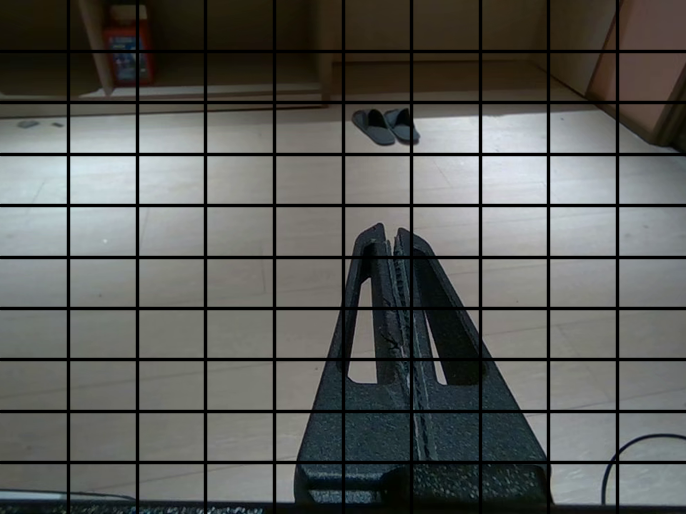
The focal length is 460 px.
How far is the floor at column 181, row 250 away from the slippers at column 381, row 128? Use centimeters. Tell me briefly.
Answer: It comes to 91 cm.
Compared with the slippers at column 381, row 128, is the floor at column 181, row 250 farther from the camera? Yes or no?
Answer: No.
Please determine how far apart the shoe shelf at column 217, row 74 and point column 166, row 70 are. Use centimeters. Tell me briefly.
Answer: Around 21 cm.
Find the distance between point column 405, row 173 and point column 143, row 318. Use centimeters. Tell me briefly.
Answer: Approximately 90 cm.
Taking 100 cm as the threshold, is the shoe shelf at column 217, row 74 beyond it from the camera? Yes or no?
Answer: Yes.
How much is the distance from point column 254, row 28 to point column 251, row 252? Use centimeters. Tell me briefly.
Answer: 138 cm
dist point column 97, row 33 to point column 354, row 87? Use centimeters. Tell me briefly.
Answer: It's about 100 cm.
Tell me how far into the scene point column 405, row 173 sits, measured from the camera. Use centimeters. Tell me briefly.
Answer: Depth: 149 cm.
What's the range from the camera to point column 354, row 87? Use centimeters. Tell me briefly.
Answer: Its depth is about 204 cm.
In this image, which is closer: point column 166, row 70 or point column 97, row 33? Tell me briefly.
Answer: It's point column 97, row 33.
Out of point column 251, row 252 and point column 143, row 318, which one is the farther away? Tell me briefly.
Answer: point column 251, row 252
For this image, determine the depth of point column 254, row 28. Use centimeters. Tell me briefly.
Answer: Roughly 207 cm.
